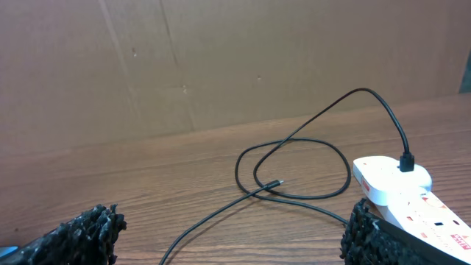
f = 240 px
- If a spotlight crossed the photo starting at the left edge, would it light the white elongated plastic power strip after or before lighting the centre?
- After.
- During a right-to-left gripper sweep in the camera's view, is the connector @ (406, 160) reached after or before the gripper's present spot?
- Before.
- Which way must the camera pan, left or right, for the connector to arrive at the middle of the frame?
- Right.
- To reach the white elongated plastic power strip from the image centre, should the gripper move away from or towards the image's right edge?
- Towards.
